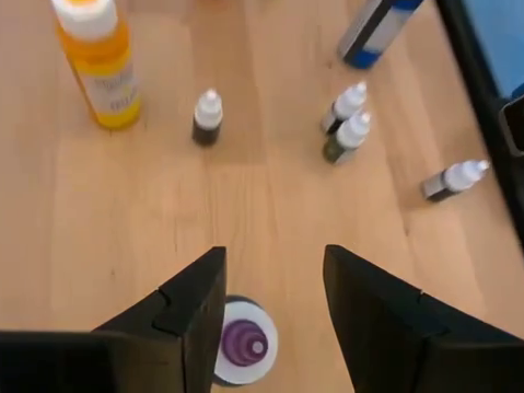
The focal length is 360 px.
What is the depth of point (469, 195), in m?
0.283
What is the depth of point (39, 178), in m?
0.229
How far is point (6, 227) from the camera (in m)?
0.216
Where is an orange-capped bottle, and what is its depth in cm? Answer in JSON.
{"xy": [94, 33], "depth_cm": 16.9}
